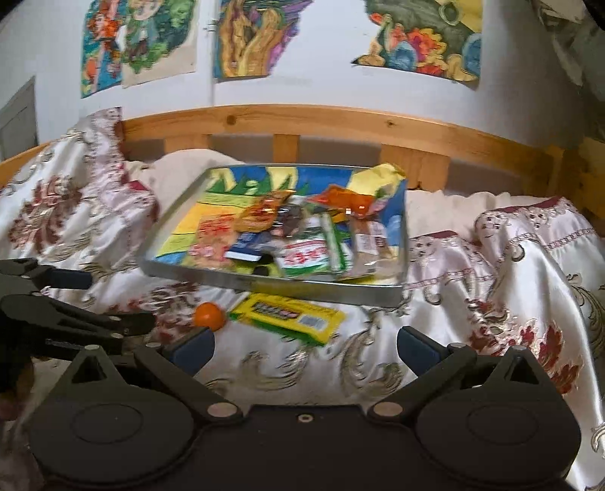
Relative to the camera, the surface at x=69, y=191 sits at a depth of 14.6 inches.
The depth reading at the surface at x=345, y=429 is 2.0 inches.
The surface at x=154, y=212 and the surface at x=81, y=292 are 7.8 inches apart.
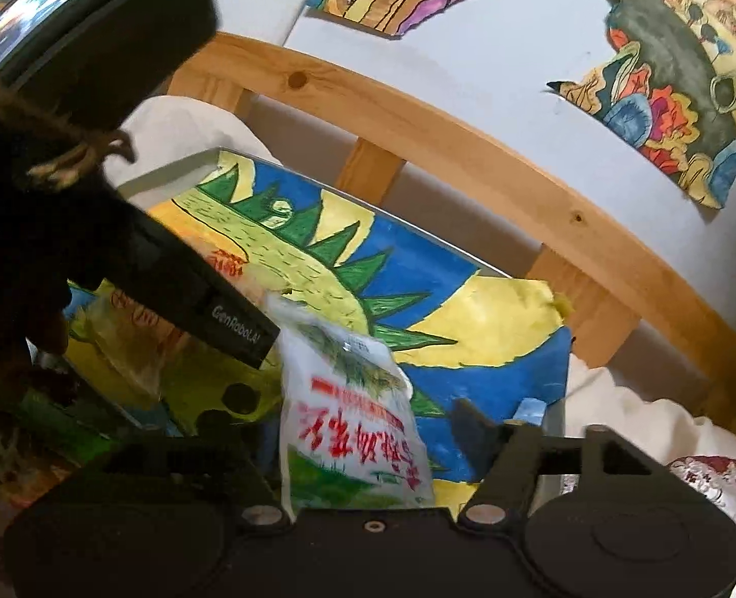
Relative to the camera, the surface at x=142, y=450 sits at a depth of 2.9 inches.
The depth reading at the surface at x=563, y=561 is 1.5 inches.
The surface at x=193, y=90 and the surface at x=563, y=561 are 18.9 inches apart.
